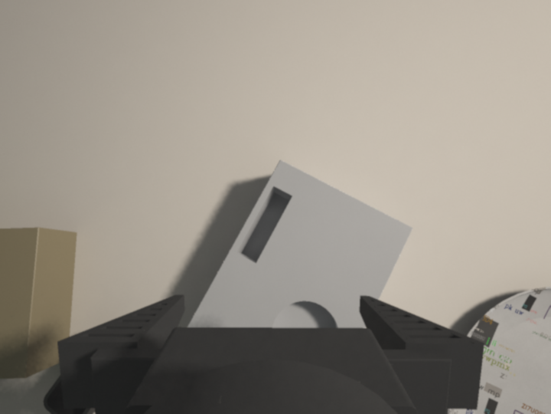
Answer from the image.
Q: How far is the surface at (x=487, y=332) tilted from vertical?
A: 73 deg.
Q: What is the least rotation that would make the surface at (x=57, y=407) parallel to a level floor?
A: 89 deg.
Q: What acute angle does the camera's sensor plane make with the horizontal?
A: 9 deg.
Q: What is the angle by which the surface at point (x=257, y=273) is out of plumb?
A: 90 deg.
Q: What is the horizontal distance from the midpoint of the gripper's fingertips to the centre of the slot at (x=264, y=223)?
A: 5 cm.
